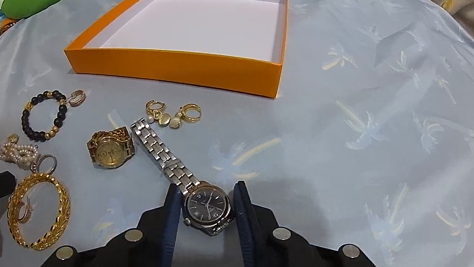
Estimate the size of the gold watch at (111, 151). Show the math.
True span ≈ 2.5 cm
Opposite edges: (106, 130), (116, 168)
Apparent span = √((116 - 106)² + (168 - 130)²) = 39 px
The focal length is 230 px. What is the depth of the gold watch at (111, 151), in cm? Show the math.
Distance = focal length · true span / apparent span = 230 · 2.5 / 39 = 14.7 cm
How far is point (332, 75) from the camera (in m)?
0.18
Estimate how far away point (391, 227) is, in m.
0.10
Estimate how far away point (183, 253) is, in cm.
10.9
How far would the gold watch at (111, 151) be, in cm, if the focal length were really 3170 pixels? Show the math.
Distance = focal length · true span / apparent span = 3170 · 2.5 / 39 = 203.2 cm
